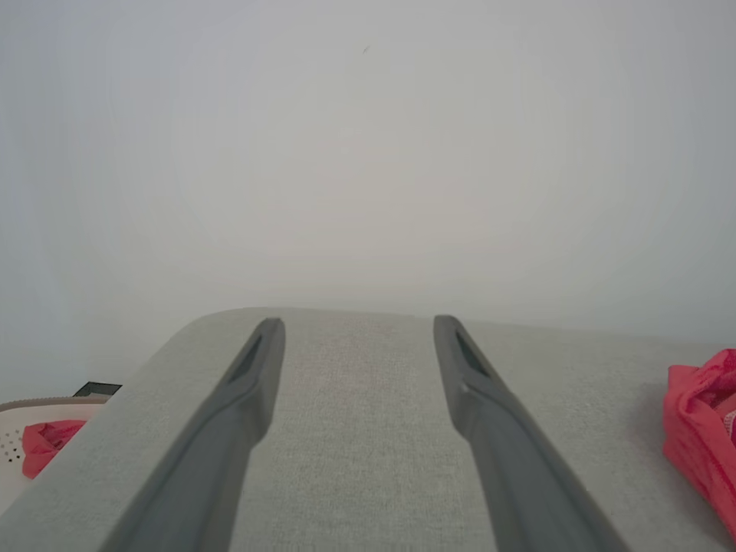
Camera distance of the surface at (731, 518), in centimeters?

The surface at (731, 518) sits about 22.7 centimeters away.

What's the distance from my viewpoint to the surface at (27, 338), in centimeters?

I'd say 68.2 centimeters.

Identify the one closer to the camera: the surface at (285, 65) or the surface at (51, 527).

The surface at (51, 527) is nearer the lens.

